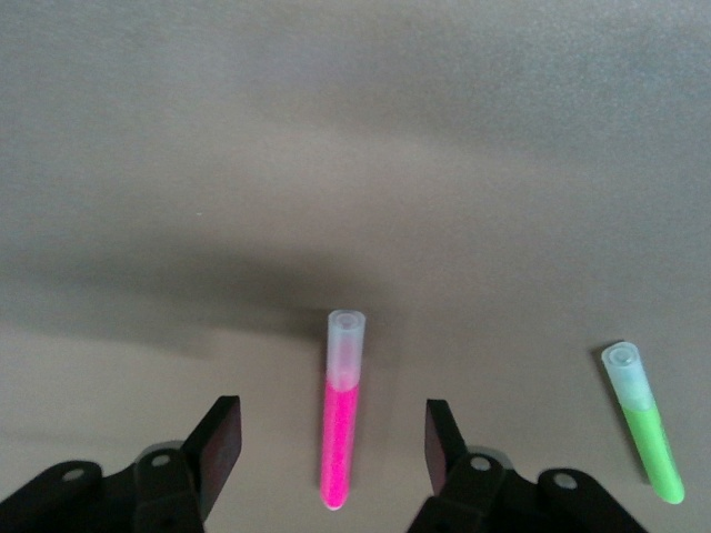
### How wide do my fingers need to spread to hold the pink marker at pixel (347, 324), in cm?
~1.5 centimeters

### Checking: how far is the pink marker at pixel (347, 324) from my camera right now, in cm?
~18.1 centimeters

